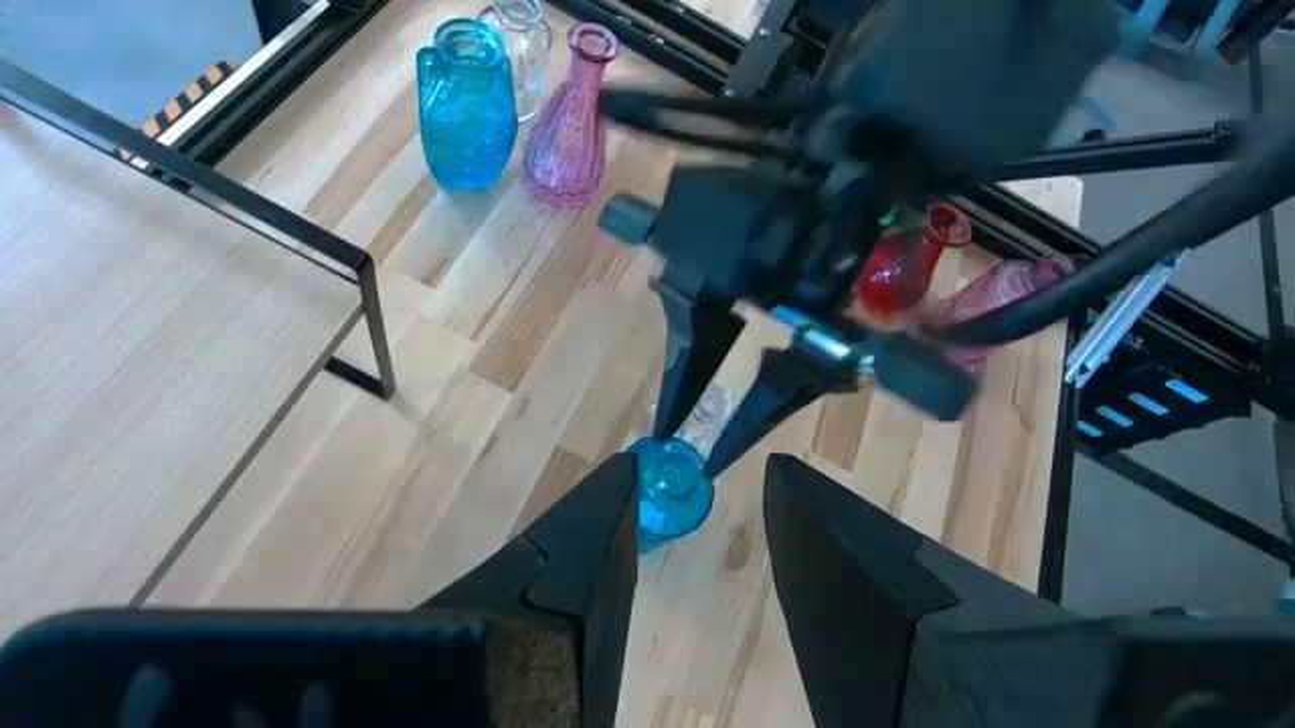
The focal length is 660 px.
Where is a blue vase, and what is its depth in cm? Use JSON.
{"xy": [466, 73], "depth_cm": 44.2}
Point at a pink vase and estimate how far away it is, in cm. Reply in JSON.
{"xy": [563, 162], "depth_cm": 51.5}
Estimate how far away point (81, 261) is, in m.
0.291
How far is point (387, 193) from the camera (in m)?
0.512
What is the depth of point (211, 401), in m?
0.284
